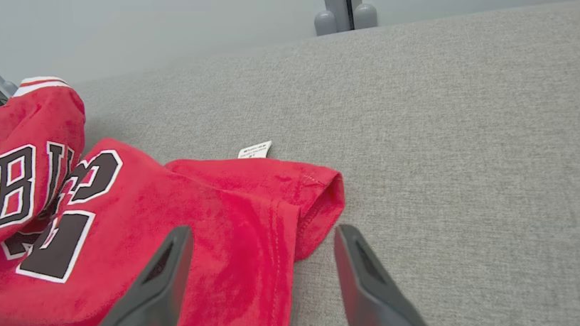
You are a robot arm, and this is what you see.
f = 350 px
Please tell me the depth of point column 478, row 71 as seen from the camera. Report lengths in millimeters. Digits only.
259

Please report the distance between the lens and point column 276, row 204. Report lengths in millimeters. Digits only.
177

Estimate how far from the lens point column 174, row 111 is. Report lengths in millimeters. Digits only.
334

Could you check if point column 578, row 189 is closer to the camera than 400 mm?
yes

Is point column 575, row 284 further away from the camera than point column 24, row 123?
no

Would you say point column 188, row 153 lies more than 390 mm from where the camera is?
no

